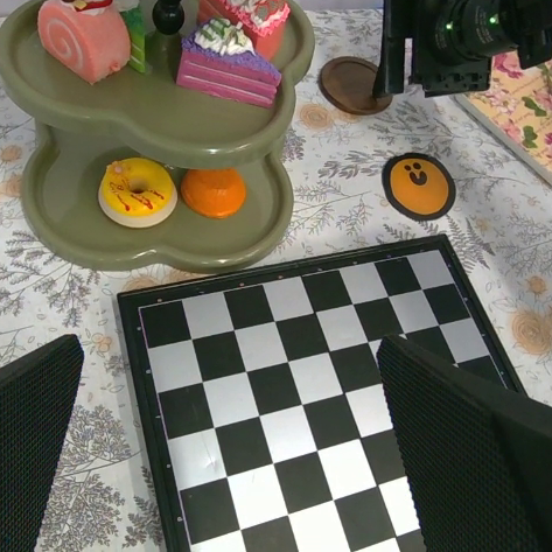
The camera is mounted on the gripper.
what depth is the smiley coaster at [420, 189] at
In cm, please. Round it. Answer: The depth is 53 cm.
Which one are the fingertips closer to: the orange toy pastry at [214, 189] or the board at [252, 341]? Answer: the board
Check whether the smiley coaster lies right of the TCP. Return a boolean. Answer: True
